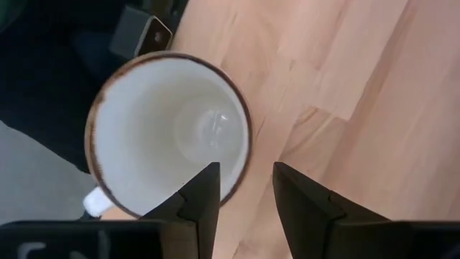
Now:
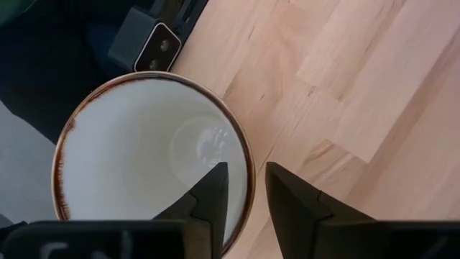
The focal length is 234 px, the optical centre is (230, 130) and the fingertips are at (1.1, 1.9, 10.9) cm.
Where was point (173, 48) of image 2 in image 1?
[164, 39]
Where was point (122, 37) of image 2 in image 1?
[120, 33]
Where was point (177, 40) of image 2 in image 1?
[168, 32]
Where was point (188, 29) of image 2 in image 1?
[176, 22]
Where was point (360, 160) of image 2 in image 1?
[341, 119]
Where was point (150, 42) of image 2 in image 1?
[147, 34]
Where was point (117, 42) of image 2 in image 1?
[117, 37]
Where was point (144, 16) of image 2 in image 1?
[138, 12]
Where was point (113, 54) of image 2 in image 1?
[114, 49]
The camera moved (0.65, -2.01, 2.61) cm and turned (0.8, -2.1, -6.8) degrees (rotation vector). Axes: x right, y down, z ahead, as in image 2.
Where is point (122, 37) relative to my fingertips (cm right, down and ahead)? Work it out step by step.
In image 1: (120, 33)
Lens distortion: small
With the camera's turn undone = (120, 33) rotated by (-0.8, 2.1, 6.8) degrees = (143, 27)
Parallax in x = 143 - 122 = 21 px
Pixels from centre = 143 - 230 = -87 px
Depth = (focal length · move right - pixels from centre · move ahead) / parallax = (234 · 0.65 - (-87) · 2.61) / 21 = (152.1 - (-227.07)) / 21 = 379.17 / 21 = 18.1 cm
Right of the camera = (x - centre x) · depth / focal length = (122 - 230) · 18.1 / 234 = -8.4 cm
Down from the camera = (y - centre y) · depth / focal length = (37 - 130) · 18.1 / 234 = -7.2 cm
From the fingertips = (right, down, depth) - fingertips = (-8.4, -7.2, 18.1) - (1.1, 1.9, 10.9) = (-9.5, -9.1, 7.2) cm
Is that point where the fingertips would close? no
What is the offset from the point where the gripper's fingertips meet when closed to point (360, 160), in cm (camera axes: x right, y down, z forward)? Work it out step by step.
In image 1: (341, 119)
Lens distortion: small
With the camera's turn undone = (341, 119) rotated by (-0.8, 2.1, 6.8) degrees = (352, 136)
Parallax in y = 136 - 160 = -24 px
Pixels from centre = 136 - 130 = 6 px
Depth = (focal length · move down - pixels from centre · move ahead) / parallax = (234 · (-2.01) - 6 · 2.61) / (-24) = (-470.34 - 15.66) / (-24) = -486 / (-24) = 20.2 cm
Right of the camera ≈ 11.4 cm
Down from the camera ≈ 2.6 cm
From the fingertips = (right, down, depth) - fingertips = (11.4, 2.6, 20.2) - (1.1, 1.9, 10.9) = (10.3, 0.7, 9.3) cm
Is that point where the fingertips would close? no
